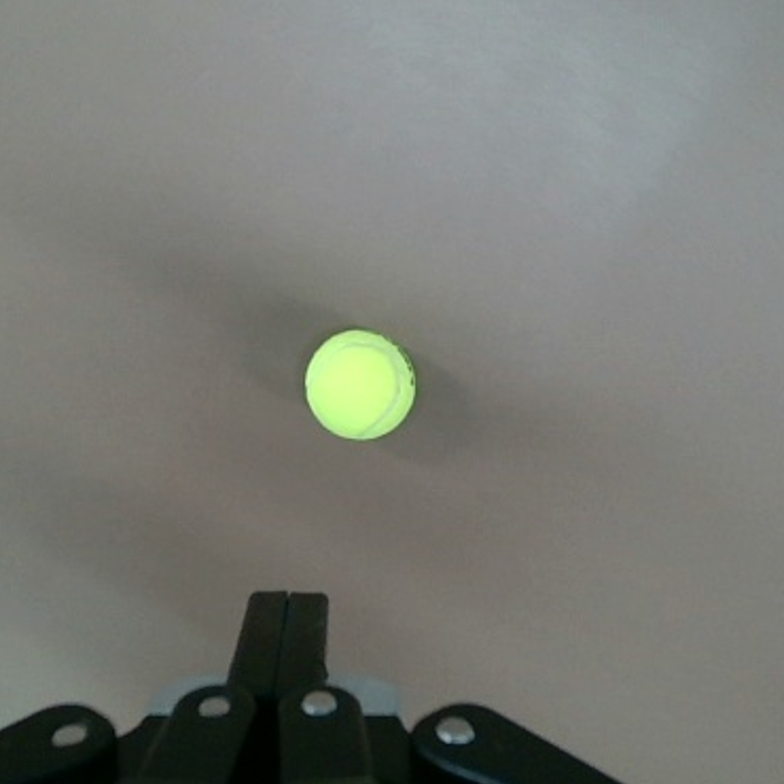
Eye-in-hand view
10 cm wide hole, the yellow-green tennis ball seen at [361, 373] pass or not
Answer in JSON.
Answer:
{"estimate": true}
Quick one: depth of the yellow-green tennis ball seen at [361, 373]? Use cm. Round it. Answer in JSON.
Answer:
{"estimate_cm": 45}
